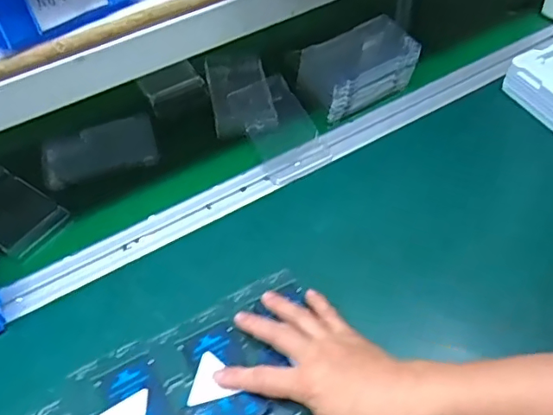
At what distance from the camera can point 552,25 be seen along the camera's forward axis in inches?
28.14

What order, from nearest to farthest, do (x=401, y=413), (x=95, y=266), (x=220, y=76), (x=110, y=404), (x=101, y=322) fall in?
1. (x=401, y=413)
2. (x=110, y=404)
3. (x=101, y=322)
4. (x=95, y=266)
5. (x=220, y=76)

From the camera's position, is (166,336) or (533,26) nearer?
(166,336)

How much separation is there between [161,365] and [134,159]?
9.84 inches

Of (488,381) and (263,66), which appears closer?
(488,381)

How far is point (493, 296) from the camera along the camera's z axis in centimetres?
52.6

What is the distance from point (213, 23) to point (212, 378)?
1.012 feet

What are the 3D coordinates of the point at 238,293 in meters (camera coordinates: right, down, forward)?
(-0.035, 0.080, 0.511)

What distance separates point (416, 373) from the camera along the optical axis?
418mm

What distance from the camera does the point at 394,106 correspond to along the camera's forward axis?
664 mm

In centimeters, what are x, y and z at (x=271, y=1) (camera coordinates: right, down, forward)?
(-0.4, -17.8, 46.4)

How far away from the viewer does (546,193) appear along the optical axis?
594 millimetres

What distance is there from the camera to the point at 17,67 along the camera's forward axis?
15.77 inches

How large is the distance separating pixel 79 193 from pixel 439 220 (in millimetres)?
398

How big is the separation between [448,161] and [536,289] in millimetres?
176

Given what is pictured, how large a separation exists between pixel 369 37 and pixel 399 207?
221 mm

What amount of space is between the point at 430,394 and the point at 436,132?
348 millimetres

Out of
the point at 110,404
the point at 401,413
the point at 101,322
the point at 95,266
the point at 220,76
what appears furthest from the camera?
the point at 220,76

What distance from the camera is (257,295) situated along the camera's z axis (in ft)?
1.680

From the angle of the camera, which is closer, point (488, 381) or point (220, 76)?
point (488, 381)

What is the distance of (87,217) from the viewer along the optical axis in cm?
59.6

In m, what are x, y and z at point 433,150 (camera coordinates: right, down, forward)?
(0.186, -0.067, 0.640)

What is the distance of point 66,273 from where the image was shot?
0.552m
